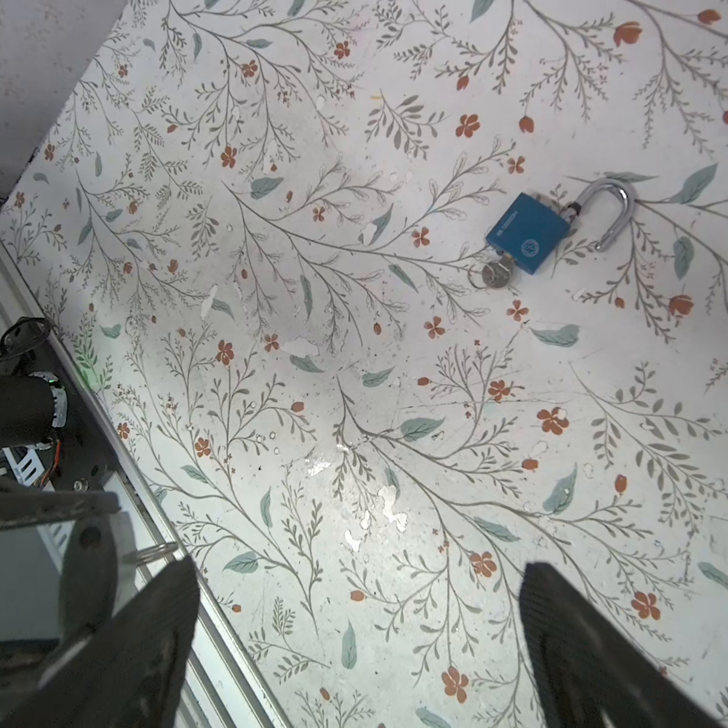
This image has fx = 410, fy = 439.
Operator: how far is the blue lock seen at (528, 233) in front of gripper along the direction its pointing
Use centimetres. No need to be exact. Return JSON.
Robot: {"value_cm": 20}
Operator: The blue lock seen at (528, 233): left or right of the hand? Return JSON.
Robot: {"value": "right"}
